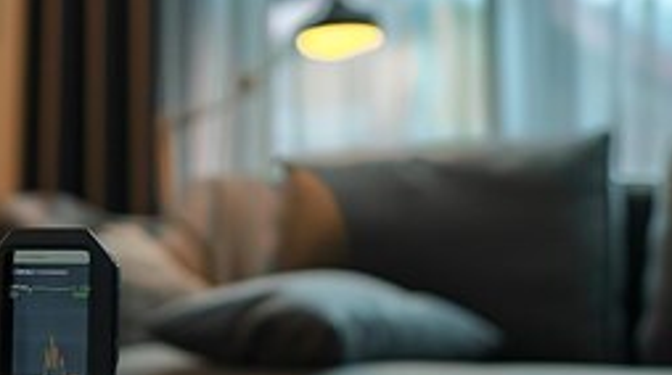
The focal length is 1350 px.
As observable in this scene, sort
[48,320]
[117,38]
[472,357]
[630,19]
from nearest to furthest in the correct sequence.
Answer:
[48,320], [472,357], [630,19], [117,38]

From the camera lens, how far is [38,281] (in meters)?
0.97

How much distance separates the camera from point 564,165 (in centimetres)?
247

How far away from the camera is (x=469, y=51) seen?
2947 mm

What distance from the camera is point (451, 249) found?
2.47 metres

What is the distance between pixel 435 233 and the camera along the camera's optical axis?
248 centimetres

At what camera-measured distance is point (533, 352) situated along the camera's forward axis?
2389mm

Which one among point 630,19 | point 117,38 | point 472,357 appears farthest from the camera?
point 117,38

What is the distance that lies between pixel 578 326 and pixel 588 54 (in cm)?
69

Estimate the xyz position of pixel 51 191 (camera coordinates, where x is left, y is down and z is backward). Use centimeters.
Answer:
(71, 1, -335)

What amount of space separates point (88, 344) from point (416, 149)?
5.76ft

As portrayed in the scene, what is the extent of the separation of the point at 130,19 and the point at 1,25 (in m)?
0.63

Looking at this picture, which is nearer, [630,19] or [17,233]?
[17,233]

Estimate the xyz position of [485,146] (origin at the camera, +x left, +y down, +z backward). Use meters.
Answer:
(-0.28, -0.08, -2.56)

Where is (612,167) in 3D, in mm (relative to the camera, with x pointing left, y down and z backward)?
(-547, -38, -2739)

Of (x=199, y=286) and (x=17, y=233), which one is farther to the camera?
(x=199, y=286)

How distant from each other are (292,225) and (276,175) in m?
0.45

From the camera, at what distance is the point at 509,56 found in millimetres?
2893

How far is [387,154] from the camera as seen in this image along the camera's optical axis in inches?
104

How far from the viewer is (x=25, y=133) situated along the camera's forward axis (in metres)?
3.46

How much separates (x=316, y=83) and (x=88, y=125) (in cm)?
63

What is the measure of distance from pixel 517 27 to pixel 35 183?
1.31 meters
